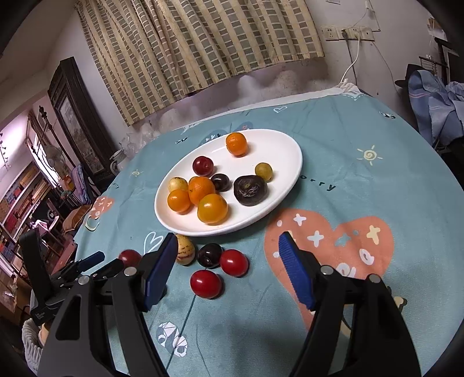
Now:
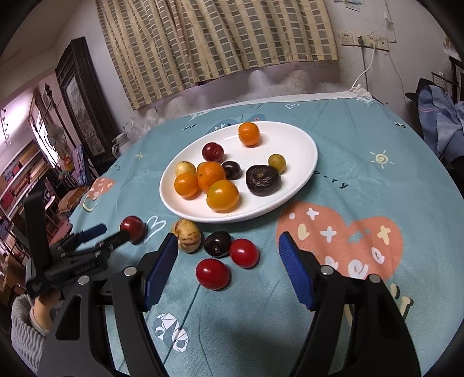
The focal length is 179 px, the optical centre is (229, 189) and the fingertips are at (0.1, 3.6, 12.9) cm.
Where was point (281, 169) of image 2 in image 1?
[267, 178]
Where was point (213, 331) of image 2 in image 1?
[209, 337]
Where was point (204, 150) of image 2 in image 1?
[194, 164]
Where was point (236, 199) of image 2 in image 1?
[225, 211]
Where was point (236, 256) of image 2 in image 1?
[226, 266]
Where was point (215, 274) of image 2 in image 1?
[208, 283]
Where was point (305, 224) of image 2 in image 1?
[292, 230]
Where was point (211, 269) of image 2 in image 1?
[205, 279]
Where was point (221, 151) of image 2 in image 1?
[211, 163]
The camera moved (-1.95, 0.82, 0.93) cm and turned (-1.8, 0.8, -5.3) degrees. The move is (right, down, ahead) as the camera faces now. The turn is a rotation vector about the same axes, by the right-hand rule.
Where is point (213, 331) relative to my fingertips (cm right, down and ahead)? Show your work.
In image 1: (209, 337)
Lens distortion: too large to triangulate
Estimated depth ≈ 12.3 cm
Right of the camera ≈ -1.5 cm
Down from the camera ≈ 12.9 cm
Offset = (right, down, depth) − fingertips = (-1.5, 12.9, 12.3) − (0.1, 3.6, 12.9) = (-1.6, 9.3, -0.6) cm
Between the fingers? no
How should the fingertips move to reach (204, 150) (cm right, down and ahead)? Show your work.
In image 1: (194, 164)
Lens distortion: small
Without the rotation = (194, 164) rotated by (1.8, -0.8, 5.3) degrees = (194, 155)
Disparity in x = 194 − 204 = -10 px
Pixels from centre = 194 − 229 = -35 px
Depth = (focal length × move right − pixels from centre × move ahead) ÷ disparity = (179 × (-1.95) − (-35) × 0.93) ÷ (-10) = (-349.05 − (-32.55)) ÷ (-10) = -316.5 ÷ (-10) = 31.6 cm
Right of the camera = (x − centre x) × depth ÷ focal length = (204 − 229) × 31.6 ÷ 179 = -4.4 cm
Down from the camera = (y − centre y) × depth ÷ focal length = (150 − 189) × 31.6 ÷ 179 = -6.9 cm
Offset = (right, down, depth) − fingertips = (-4.4, -6.9, 31.6) − (0.1, 3.6, 12.9) = (-4.5, -10.5, 18.7) cm
Between the fingers? no
